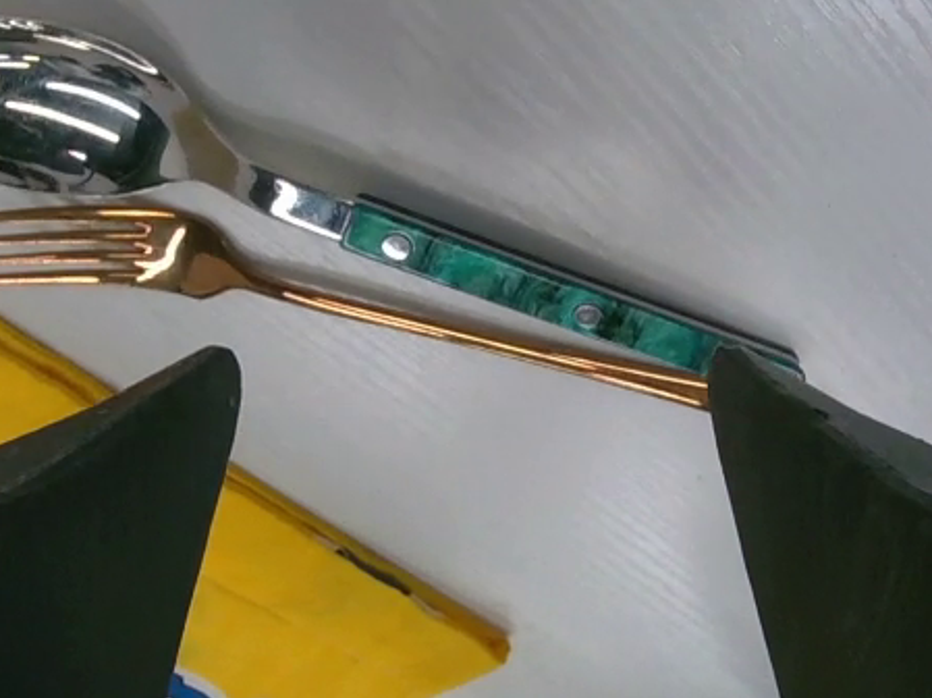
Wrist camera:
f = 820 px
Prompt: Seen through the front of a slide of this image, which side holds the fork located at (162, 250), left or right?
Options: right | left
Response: left

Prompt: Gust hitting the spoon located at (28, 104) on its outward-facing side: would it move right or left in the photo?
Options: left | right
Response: right

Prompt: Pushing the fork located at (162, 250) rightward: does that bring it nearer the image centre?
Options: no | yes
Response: yes

